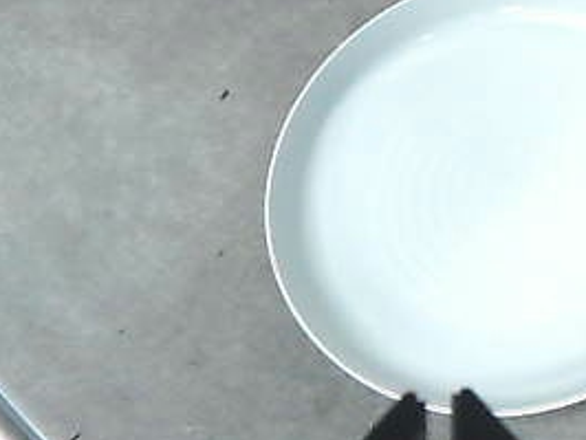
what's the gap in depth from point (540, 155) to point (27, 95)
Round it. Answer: Approximately 5 in
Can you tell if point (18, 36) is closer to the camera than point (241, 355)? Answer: No
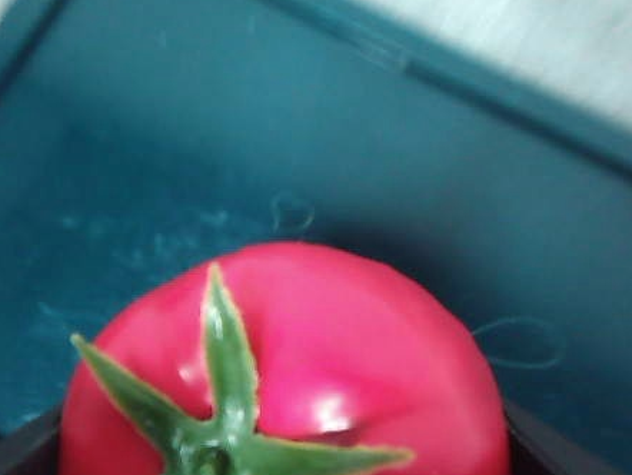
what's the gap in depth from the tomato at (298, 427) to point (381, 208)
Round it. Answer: Approximately 3 in
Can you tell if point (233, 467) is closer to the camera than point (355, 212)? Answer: Yes
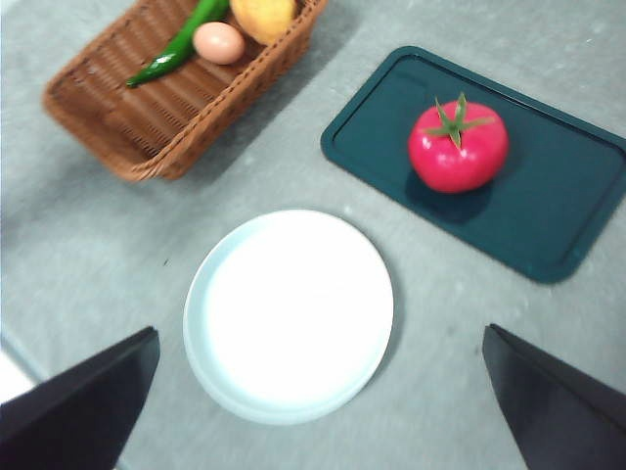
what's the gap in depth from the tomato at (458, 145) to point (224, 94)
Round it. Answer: Approximately 3 in
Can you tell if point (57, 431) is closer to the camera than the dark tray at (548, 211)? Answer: Yes
